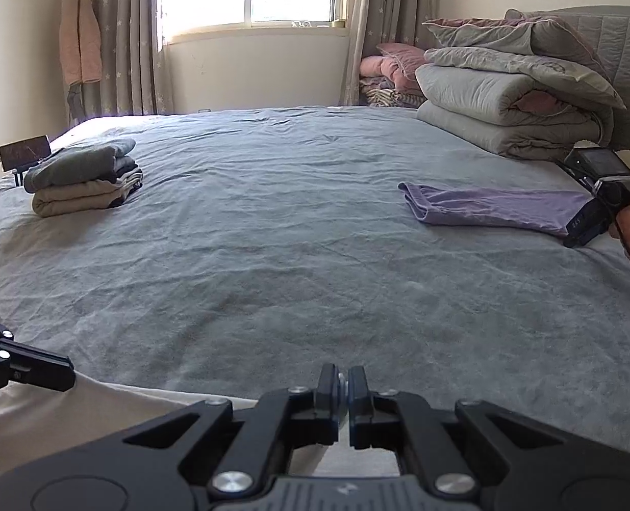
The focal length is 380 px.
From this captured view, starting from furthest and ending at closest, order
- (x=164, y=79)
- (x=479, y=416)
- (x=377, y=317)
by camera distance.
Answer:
(x=164, y=79) → (x=377, y=317) → (x=479, y=416)

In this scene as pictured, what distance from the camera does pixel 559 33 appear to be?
81.9cm

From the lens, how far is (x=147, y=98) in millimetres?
2269

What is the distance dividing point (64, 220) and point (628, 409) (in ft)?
2.59

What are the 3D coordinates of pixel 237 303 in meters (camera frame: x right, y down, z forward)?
(-0.072, 0.044, 0.349)

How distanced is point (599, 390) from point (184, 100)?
9.121ft

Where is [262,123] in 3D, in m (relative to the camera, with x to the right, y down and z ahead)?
(-0.187, -0.461, 1.262)

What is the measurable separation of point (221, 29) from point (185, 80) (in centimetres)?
43.8

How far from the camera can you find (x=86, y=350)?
28.2 cm

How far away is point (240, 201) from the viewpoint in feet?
1.93

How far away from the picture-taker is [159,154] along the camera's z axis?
90.7 centimetres

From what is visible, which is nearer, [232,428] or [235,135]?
[232,428]

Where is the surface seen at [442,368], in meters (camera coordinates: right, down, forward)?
(0.099, 0.088, 0.276)

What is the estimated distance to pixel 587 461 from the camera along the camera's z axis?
48 mm

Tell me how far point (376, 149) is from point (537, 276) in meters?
0.61

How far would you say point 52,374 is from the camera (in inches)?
6.94

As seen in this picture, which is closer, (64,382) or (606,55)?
(64,382)

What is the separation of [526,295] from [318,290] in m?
0.22

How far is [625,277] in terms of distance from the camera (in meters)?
0.39

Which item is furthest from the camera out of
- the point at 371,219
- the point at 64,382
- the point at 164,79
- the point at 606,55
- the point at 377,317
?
the point at 164,79

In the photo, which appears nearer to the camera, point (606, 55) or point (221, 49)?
point (606, 55)

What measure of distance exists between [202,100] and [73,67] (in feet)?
3.21

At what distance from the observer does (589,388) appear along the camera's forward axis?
0.24 metres
